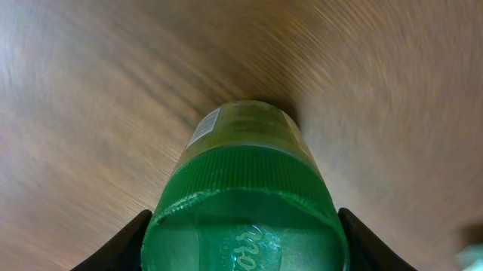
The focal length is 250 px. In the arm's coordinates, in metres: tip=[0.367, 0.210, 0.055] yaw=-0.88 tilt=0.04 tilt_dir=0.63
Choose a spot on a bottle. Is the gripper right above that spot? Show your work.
Bottle: pixel (245, 218)
Spot straight below the gripper: (239, 152)
Offset right in the image ~ 0.002 m
Offset up in the image ~ 0.024 m (as if seen from straight overhead; perspective puts the point's pixel below the landing spot)
Image right, in the arm's axes = (cos(yaw), sin(yaw)) = (cos(-0.88), sin(-0.88)) = (0.637, -0.771)
Image up, in the arm's axes = (-sin(yaw), cos(yaw)) = (0.771, 0.637)
Move = offset right * image right + offset up * image up = 0.002 * (0.637, -0.771) + 0.024 * (0.771, 0.637) = (0.020, 0.014) m
Goal = tip + move = (0.367, 0.210) + (0.020, 0.014) = (0.387, 0.224) m
Length of the move = sqrt(0.020**2 + 0.014**2) = 0.024 m
Lined up (within 0.02 m)? 0.024 >= 0.02, so no
